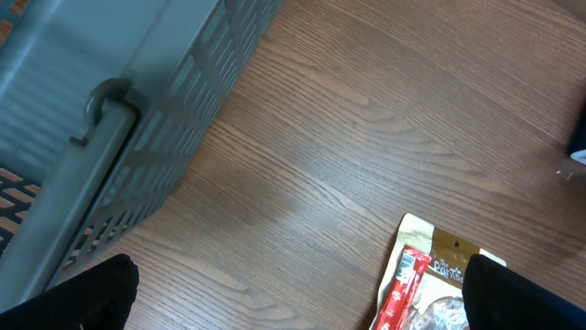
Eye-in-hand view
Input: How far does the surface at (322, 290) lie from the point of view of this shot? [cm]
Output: ~38.6 cm
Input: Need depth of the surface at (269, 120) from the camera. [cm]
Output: ~38.7 cm
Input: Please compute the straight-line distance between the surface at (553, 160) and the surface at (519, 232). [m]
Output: ~0.112 m
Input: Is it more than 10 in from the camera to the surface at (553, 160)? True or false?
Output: true
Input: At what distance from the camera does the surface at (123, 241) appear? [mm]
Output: ~371 mm
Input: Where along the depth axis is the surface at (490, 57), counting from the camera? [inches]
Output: ~16.1 in
